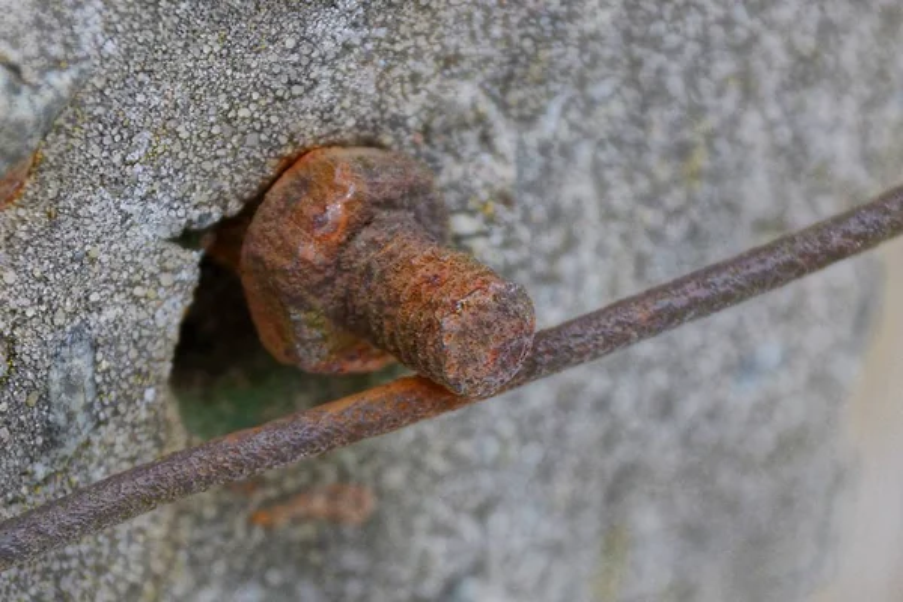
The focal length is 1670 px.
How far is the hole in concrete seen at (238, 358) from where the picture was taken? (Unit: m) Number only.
0.164

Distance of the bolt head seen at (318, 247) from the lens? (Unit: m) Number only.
0.144

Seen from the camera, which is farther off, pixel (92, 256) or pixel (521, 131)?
pixel (521, 131)

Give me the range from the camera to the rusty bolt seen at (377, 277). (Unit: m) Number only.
0.143

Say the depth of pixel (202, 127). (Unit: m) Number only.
0.141

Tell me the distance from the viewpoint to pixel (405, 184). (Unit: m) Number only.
0.149

